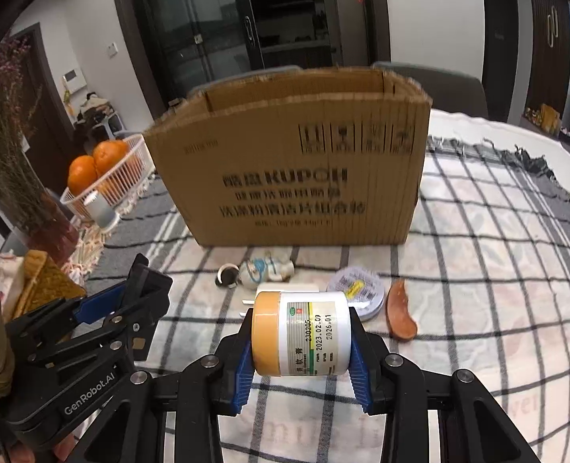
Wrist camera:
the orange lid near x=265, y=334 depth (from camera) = 8.9 centimeters
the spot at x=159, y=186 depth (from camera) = 42.7 centimeters
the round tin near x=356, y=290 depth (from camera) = 19.2 centimeters
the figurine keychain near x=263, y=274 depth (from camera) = 22.2 centimeters
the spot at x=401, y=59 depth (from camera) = 98.6 centimeters
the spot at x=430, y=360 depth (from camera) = 15.2 centimeters
